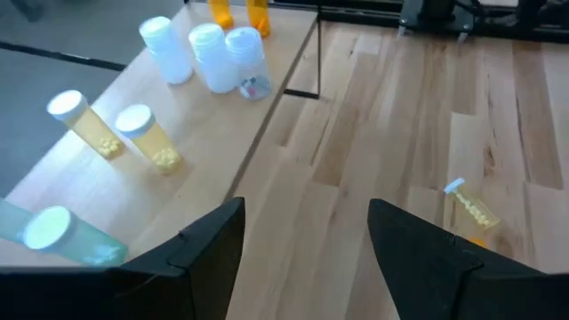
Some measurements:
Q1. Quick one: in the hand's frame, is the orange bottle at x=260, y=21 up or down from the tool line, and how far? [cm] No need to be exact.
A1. up 10 centimetres

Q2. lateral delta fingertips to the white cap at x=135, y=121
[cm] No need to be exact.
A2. left 12 centimetres

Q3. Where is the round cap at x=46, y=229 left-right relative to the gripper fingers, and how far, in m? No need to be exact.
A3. left 0.15 metres

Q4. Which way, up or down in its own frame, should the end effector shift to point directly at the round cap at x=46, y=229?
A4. down

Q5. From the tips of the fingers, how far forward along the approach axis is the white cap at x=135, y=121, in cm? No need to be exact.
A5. approximately 11 centimetres

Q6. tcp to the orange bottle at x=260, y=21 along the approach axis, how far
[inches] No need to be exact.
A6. approximately 11 inches

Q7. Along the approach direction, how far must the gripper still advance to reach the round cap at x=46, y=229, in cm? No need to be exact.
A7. approximately 4 centimetres

